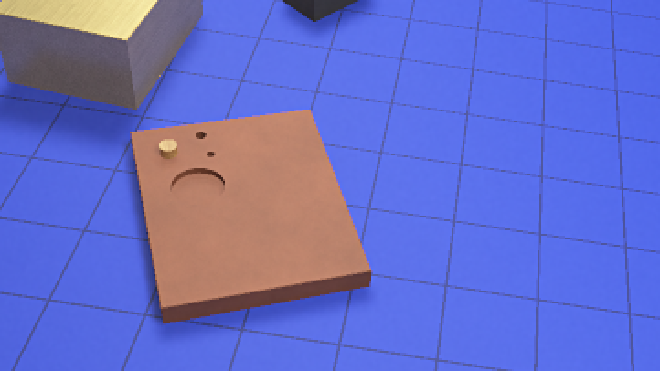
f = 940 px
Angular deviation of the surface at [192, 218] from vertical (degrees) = 90 degrees
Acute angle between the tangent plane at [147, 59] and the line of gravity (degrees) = 0 degrees
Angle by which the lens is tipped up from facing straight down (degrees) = 47 degrees
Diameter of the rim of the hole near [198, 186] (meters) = 0.03 metres
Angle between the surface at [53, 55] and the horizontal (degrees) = 90 degrees
